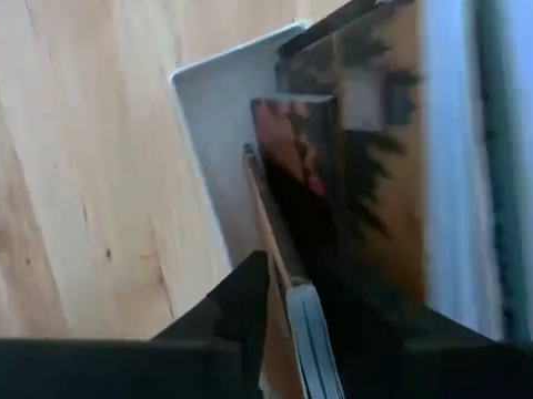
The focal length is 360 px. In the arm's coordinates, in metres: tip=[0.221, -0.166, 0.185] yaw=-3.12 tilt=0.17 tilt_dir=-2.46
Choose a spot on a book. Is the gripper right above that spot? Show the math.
Book: pixel (282, 249)
Going straight down, the gripper lands at: (291, 263)
Gap right in the picture ≈ -0.002 m
Gap up in the picture ≈ 0.003 m
Picture right, in the arm's axes = (cos(yaw), sin(yaw)) = (cos(-3.12), sin(-3.12)) = (-1.000, -0.022)
Picture up, in the arm's axes = (-sin(yaw), cos(yaw)) = (0.022, -1.000)
Move = gap right × picture right + gap up × picture up = -0.002 × (-1.000, -0.022) + 0.003 × (0.022, -1.000) = (0.002, -0.003) m
Goal = tip + move = (0.221, -0.166) + (0.002, -0.003) = (0.223, -0.169) m
Length of the move = √(0.002² + (-0.003)²) = 0.004 m
Lined up (within 0.02 m)? 0.004 < 0.02, so yes
